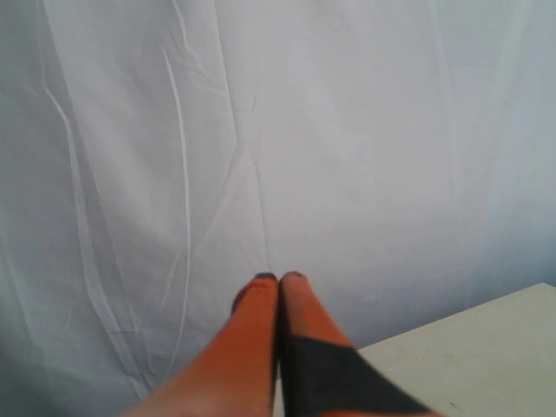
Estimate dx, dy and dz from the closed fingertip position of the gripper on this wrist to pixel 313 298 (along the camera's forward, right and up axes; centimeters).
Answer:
(-2.2, 0.7, 0.7)

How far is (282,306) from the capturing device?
0.320ft

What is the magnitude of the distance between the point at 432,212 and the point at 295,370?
86.3cm

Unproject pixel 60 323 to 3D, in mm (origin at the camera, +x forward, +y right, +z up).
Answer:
(677, -339, -211)

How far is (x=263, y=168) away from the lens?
2.418 feet

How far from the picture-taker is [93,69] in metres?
0.619

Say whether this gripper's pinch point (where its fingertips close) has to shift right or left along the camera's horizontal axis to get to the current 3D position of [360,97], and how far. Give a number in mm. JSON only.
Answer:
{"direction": "right", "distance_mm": 147}

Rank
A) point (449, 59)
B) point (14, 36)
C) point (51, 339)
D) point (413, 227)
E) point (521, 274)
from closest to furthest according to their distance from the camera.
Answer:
point (14, 36), point (51, 339), point (449, 59), point (413, 227), point (521, 274)

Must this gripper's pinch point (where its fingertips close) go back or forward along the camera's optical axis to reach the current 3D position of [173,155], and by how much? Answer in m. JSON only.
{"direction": "forward", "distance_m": 0.564}

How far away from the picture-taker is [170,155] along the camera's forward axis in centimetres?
68.3

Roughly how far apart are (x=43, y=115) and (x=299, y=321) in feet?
2.081

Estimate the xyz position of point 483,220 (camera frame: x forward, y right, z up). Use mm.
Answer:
(928, 444, -68)

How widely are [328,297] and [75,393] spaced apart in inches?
18.49

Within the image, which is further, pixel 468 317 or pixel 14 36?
pixel 468 317

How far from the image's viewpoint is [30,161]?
618 mm

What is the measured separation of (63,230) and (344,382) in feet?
2.211

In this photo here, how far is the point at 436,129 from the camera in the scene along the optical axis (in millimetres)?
828

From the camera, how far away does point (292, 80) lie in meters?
0.713

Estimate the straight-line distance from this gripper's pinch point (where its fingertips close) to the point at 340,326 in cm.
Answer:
80.0

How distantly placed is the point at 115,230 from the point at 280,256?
11.39 inches

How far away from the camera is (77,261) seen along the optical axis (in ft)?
2.195

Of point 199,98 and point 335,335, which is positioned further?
point 199,98

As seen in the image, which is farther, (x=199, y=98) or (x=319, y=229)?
(x=319, y=229)

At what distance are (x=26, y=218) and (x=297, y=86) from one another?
1.518 ft

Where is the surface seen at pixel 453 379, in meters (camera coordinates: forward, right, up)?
(0.695, 0.284, -0.307)

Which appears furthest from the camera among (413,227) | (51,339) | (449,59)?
(413,227)

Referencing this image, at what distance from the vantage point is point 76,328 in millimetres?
688
